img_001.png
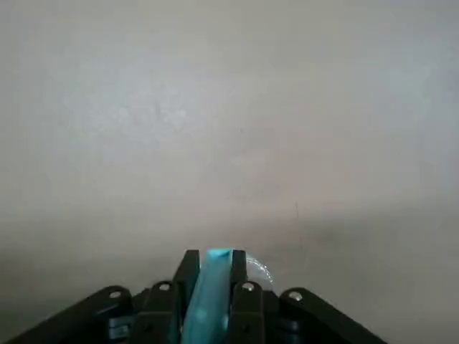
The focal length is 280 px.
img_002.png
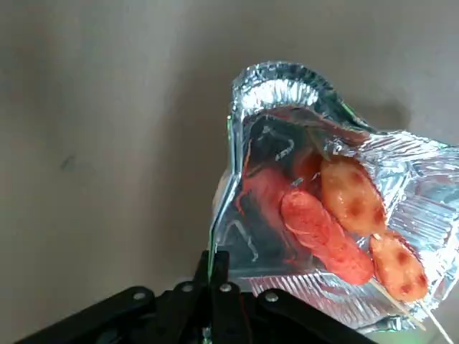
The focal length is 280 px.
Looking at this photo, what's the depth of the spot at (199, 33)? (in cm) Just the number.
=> 19.2
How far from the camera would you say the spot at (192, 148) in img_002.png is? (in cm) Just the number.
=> 22.9
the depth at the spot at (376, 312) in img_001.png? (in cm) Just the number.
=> 35.3
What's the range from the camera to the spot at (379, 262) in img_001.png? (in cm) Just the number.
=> 34.9
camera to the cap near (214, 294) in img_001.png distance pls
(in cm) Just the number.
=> 13.5
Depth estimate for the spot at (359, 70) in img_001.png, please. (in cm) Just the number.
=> 33.3
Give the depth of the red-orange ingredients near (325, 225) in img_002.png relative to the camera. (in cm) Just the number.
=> 16.3
